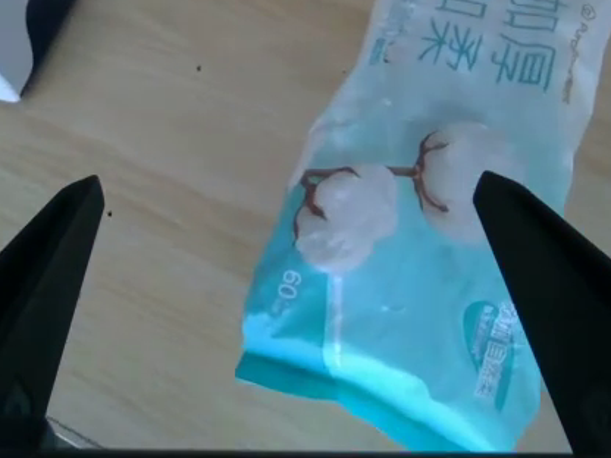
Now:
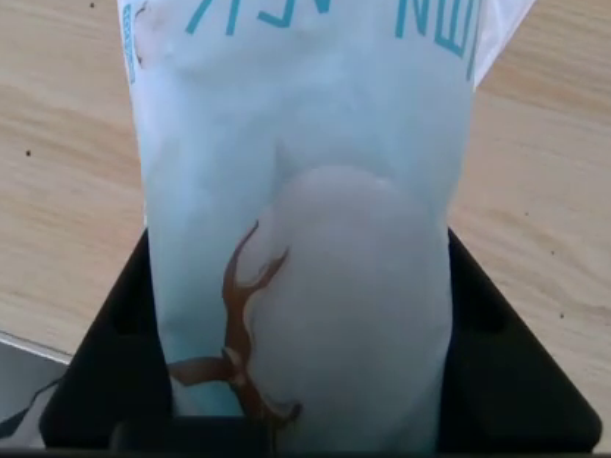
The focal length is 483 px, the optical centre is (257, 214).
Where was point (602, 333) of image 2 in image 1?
out of view
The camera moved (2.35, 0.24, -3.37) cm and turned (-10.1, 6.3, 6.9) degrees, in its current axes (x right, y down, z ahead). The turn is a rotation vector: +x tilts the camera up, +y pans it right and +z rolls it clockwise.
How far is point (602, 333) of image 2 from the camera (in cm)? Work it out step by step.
Match in image 1: out of view, so can't triangulate
Estimated depth ≈ 24.2 cm
